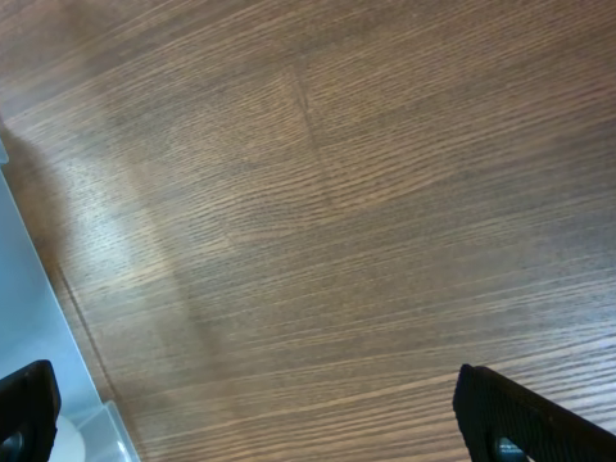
Is the container at pixel (0, 257) less than 10 cm out from the lens? Format: JSON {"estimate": false}
I want to know how far the spot at pixel (411, 325) is from the camera. (Unit: centimeters) Format: JSON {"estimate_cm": 27.7}
Depth of the spot at pixel (438, 357) from the viewer? (Unit: centimeters) Format: JSON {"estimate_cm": 27.7}
Depth of the spot at pixel (326, 240) from the viewer? (Unit: centimeters) Format: JSON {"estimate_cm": 27.6}
